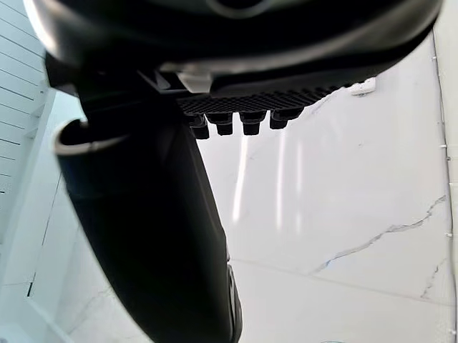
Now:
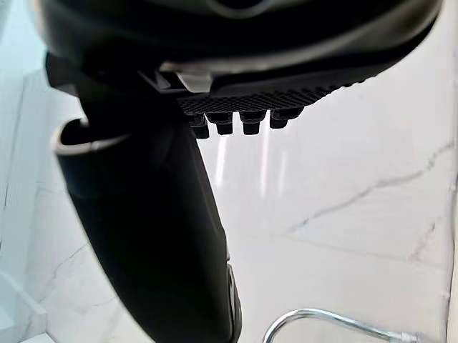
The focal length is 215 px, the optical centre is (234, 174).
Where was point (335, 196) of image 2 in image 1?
[350, 240]
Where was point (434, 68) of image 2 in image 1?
[426, 136]
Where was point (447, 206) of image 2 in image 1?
[447, 252]
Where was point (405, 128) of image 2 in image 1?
[406, 184]
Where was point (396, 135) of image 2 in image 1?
[399, 189]
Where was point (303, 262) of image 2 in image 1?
[325, 300]
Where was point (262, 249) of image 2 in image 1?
[288, 287]
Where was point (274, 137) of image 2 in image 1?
[295, 187]
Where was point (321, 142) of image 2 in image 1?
[336, 193]
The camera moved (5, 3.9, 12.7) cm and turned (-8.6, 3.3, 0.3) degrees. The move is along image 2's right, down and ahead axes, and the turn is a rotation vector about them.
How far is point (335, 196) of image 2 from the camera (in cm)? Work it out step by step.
Same point in image 1: (350, 240)
Lens distortion: small
Without the rotation = (350, 240) rotated by (8.6, -3.3, -0.3) degrees = (331, 204)
Shift in y = 204 - 196 = 8 px, too small to triangulate
Depth ~ 52.9 cm
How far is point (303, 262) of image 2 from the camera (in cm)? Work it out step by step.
Same point in image 1: (325, 300)
Lens distortion: small
Without the rotation = (325, 300) rotated by (8.6, -3.3, -0.3) degrees = (305, 257)
Shift in y = 257 - 262 = -5 px, too small to triangulate
Depth ~ 54.3 cm
